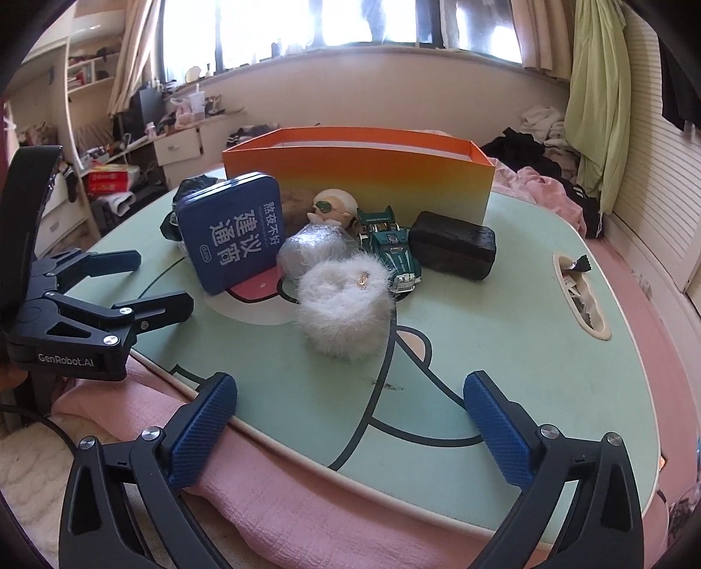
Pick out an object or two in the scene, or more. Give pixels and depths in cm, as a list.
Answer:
- white fluffy scrunchie (344, 309): 11.9 cm
- black case (454, 250): 16.2 cm
- green toy car (392, 245): 16.7 cm
- plastic-wrapped ball (311, 247): 14.9 cm

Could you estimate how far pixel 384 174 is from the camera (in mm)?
185

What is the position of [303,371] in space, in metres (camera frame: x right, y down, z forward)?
(-0.022, 0.036, 0.122)

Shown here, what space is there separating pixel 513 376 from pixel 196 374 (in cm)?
16.2

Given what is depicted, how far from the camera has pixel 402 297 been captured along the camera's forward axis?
16.0cm

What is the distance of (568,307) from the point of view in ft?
0.507

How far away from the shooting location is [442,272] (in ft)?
0.583

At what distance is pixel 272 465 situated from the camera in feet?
0.271

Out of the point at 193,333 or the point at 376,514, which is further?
the point at 193,333

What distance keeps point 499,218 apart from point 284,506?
0.301 metres

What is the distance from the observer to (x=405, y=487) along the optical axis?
0.267ft

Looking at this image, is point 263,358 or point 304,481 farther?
point 263,358

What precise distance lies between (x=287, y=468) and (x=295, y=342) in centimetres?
6.5

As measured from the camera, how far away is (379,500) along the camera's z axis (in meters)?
0.076

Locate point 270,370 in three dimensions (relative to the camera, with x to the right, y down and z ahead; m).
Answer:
(-0.038, 0.035, 0.120)

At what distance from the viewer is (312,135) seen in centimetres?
28.6

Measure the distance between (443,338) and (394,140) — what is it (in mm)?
246

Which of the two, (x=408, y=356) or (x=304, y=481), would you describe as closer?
(x=304, y=481)
